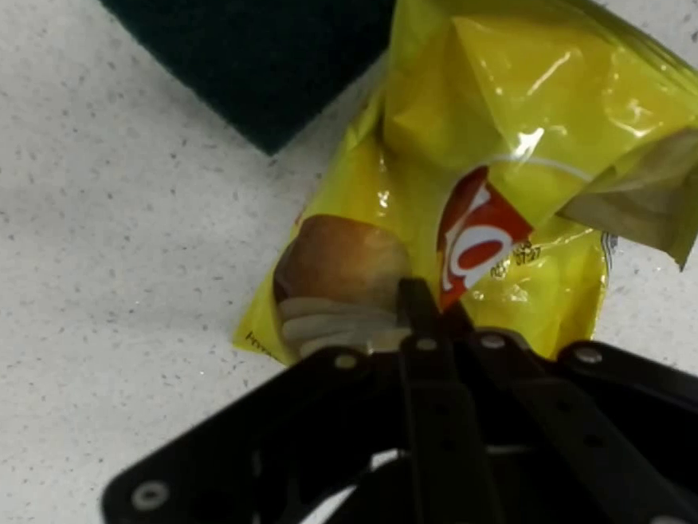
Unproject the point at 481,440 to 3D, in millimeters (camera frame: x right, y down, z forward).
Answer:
(21, 28, 92)

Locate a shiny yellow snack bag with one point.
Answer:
[483, 120]

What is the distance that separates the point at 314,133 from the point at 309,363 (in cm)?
8.6

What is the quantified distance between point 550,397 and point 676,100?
7.6 cm

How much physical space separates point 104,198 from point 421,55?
0.387 ft

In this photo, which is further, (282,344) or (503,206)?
(282,344)

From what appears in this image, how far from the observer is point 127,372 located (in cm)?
23.6

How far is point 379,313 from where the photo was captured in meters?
0.163

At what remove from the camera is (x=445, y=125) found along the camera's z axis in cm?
14.0

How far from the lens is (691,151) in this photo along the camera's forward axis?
0.141m

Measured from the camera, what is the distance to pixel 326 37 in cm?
15.4

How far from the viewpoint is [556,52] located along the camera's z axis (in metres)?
0.130

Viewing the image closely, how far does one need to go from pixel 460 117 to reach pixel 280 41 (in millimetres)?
53

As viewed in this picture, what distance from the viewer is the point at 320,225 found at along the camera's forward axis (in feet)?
0.528

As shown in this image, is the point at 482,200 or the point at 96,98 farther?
the point at 96,98

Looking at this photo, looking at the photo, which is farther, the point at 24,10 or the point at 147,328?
the point at 147,328

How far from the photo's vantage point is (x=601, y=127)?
0.432ft

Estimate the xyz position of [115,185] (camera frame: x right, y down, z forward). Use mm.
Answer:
(-78, -26, 193)
